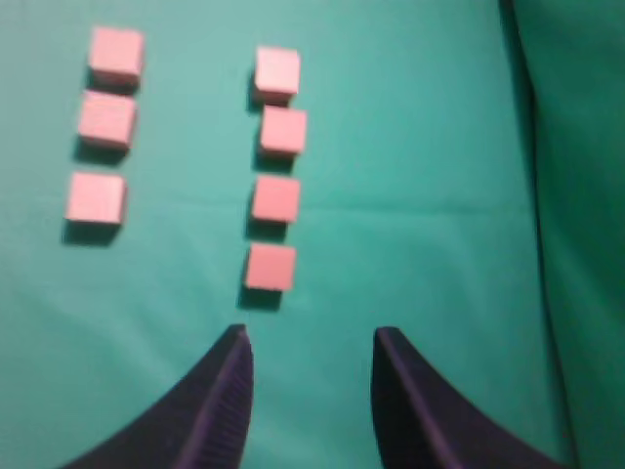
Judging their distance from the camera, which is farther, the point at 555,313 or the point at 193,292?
the point at 555,313

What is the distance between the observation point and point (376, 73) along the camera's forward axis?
398 mm

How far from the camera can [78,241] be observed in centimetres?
33.2

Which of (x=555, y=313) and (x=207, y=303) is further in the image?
(x=555, y=313)

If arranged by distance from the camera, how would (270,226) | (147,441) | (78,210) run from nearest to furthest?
(147,441) < (78,210) < (270,226)

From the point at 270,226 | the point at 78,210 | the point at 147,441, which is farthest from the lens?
the point at 270,226

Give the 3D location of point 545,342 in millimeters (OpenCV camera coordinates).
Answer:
(189, 103, 397)

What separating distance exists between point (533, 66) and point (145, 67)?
0.316 m

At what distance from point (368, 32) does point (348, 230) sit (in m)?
0.167

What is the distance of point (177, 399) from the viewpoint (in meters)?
0.082

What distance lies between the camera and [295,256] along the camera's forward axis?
36.3 cm

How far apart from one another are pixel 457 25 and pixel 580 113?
0.128 metres

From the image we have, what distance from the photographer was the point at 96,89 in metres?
0.349

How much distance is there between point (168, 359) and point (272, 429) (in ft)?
0.293

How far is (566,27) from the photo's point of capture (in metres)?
0.376

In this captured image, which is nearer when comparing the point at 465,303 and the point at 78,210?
the point at 78,210

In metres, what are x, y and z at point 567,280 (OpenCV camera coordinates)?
(0.197, 0.050, 0.377)

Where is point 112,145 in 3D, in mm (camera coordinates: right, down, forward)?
(-140, -50, 333)

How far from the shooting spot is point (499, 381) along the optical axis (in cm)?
38.4

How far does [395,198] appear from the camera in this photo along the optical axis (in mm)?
386

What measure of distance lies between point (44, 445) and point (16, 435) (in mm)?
19

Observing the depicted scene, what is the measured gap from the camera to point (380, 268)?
0.375m

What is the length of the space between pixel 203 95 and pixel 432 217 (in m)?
0.204
